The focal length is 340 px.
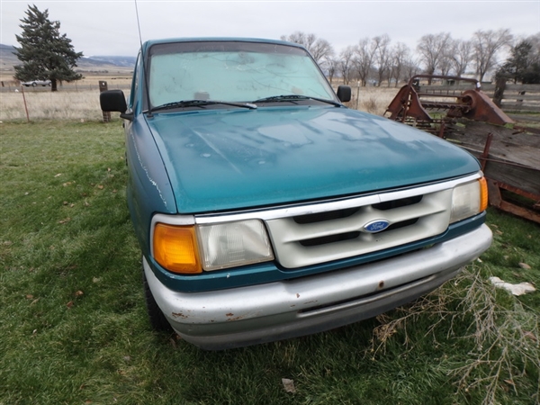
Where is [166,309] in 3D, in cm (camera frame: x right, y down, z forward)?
(-41, 43, 136)

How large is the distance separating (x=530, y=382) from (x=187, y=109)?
262 centimetres

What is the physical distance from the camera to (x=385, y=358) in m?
1.99

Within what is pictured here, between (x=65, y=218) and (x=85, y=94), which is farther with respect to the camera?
(x=85, y=94)

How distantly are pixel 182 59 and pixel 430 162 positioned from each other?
196 centimetres

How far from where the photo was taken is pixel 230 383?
183 centimetres

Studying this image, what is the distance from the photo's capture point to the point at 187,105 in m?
2.41

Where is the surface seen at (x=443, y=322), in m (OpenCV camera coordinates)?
(1.13, 0.78, 2.23)

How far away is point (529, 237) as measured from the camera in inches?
141

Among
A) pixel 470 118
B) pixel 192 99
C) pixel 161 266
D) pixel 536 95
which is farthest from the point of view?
pixel 536 95

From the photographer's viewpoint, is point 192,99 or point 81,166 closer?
point 192,99

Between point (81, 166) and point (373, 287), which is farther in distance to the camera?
point (81, 166)

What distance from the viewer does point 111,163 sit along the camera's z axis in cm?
649

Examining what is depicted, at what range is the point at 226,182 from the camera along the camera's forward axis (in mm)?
1370

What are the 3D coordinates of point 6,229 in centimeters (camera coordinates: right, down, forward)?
(-297, 31, 384)

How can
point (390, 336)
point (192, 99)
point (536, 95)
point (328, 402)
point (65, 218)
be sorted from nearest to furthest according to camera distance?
point (328, 402) → point (390, 336) → point (192, 99) → point (65, 218) → point (536, 95)

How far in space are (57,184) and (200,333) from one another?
201 inches

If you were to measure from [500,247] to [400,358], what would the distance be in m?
2.13

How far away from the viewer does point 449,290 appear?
7.72ft

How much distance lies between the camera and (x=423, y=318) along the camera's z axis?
2213 mm

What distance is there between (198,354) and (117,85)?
45.1 m

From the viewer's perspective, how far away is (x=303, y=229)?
4.62 feet

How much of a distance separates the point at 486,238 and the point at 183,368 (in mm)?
1840
